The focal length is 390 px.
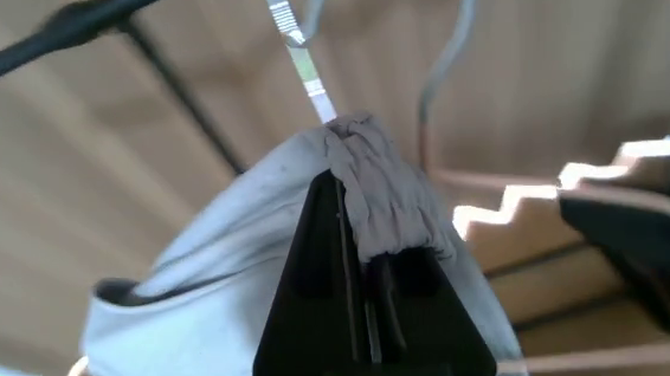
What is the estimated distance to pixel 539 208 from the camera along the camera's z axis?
3.917ft

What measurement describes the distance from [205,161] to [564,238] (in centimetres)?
108.3

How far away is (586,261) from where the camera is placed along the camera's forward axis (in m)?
1.163

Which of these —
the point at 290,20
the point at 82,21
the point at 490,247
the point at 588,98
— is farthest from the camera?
the point at 490,247

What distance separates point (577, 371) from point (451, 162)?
658mm

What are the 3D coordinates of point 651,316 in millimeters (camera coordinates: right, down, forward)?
(848, 346, 1049)

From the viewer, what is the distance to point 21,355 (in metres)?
1.205

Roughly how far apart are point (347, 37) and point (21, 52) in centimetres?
48.5

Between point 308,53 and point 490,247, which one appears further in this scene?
point 490,247

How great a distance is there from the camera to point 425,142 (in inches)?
35.59

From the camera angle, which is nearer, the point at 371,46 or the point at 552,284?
the point at 371,46

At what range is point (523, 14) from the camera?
725 mm

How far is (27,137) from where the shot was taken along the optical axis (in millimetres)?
673

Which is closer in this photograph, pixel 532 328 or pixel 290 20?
pixel 290 20

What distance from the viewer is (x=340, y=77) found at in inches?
28.85

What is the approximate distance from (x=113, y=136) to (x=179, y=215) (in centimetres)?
25.1

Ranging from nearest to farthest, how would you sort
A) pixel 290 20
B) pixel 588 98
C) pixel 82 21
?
pixel 82 21 < pixel 290 20 < pixel 588 98

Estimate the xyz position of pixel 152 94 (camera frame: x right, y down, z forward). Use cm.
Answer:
(-31.6, -16.2, 65.5)

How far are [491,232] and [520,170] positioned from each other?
26.8 centimetres

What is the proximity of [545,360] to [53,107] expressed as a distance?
4.223ft

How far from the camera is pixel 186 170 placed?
2.636ft

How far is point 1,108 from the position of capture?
2.051 ft

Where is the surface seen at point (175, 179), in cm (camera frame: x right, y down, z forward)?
(-34.3, -1.9, 81.6)
